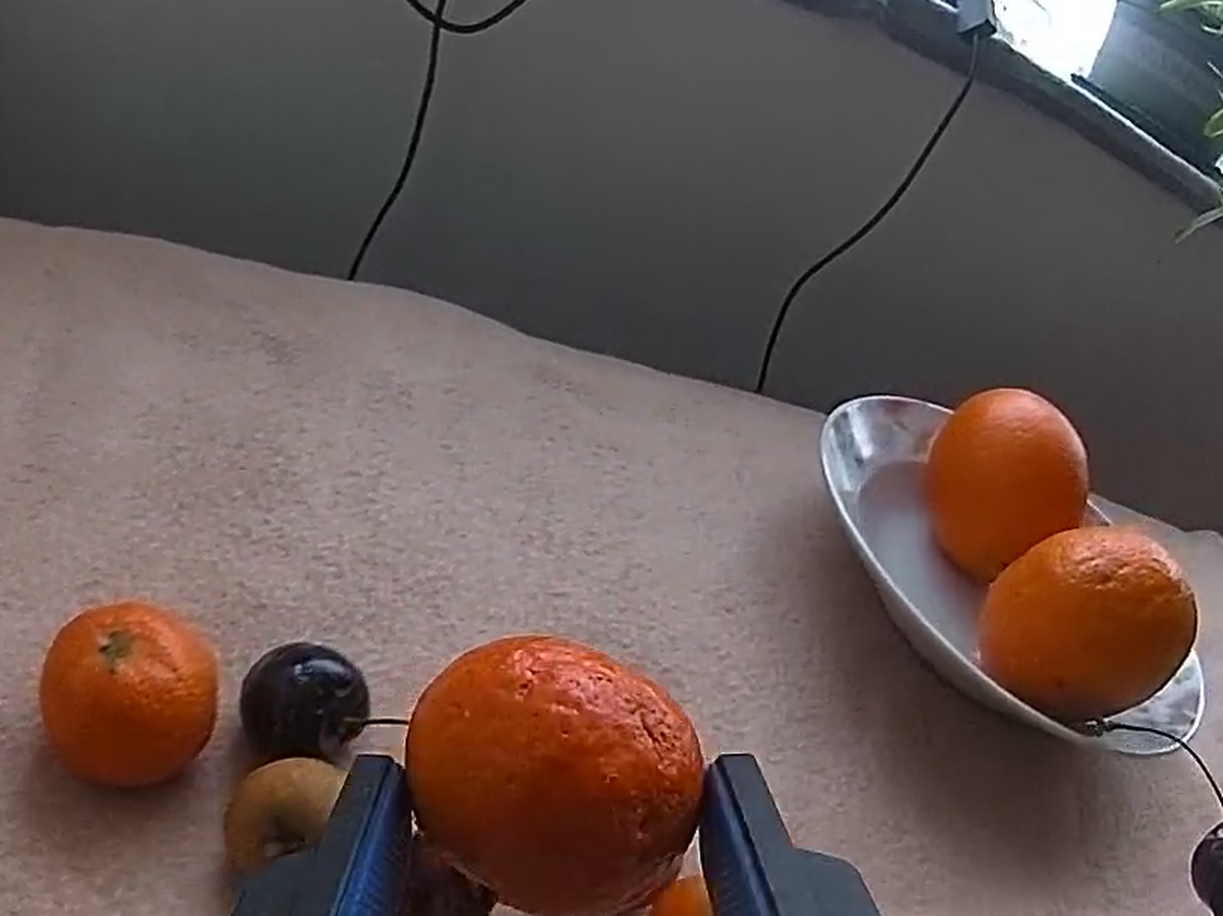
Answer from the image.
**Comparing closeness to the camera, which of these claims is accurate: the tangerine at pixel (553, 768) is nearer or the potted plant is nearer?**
the tangerine is nearer

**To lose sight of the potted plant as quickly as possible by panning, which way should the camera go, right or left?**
left

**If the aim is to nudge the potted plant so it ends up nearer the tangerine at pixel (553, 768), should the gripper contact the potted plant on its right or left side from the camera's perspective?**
right

